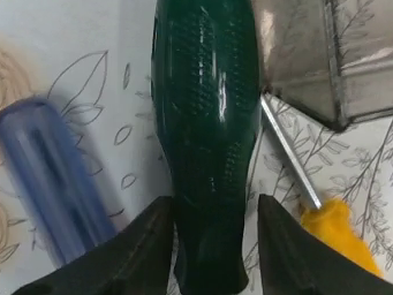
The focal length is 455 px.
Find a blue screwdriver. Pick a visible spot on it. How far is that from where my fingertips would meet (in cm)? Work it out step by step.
Where the fingertips would meet: pixel (213, 204), depth ≈ 14.9 cm
Blue screwdriver: pixel (56, 175), depth ≈ 13.6 cm
Ahead = object depth - fingertip depth = 13.6 - 14.9 = -1.3 cm
Right of the fingertips ≈ -4.7 cm
Down from the fingertips ≈ -1.0 cm
Distance = √(ahead² + right² + down²) = √((-1.3)² + (-4.7)² + (-1.0)²) = 5.0 cm
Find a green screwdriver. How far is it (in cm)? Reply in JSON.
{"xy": [206, 95], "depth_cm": 11.9}
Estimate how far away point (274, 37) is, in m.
0.136
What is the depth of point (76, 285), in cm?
7.5
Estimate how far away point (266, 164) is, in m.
0.155
